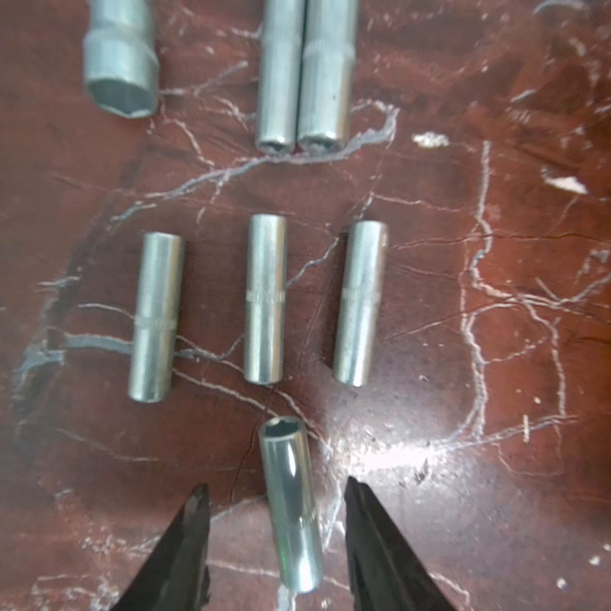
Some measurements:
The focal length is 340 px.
> How long is the long socket near <160, 276> please? (in cm) Answer in JSON.
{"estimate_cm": 4.5}
> the long socket near <160, 276>, width
(in cm) Answer in JSON.
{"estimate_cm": 1.2}
